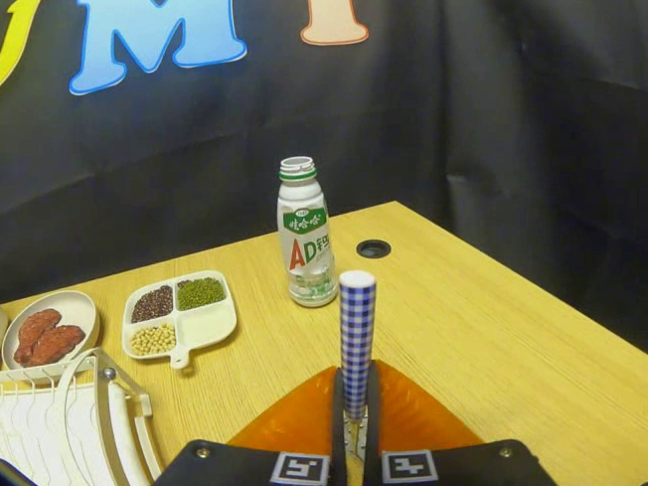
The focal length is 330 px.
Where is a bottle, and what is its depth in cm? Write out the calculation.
Position in the image: (305, 233)
Endpoints: (280, 235), (328, 228)
Size in the image = sqrt((328 - 280)^2 + (235 - 228)^2) = 49 px
Physical size: about 5.3 cm
Depth = focal length * physical size / size in the image = 330 * 5.3 / 49 = 35.7 cm
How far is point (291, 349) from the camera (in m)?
0.33
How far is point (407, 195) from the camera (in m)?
0.86
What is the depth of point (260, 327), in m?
0.37
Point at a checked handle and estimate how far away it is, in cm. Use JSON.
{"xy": [358, 329], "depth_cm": 10.4}
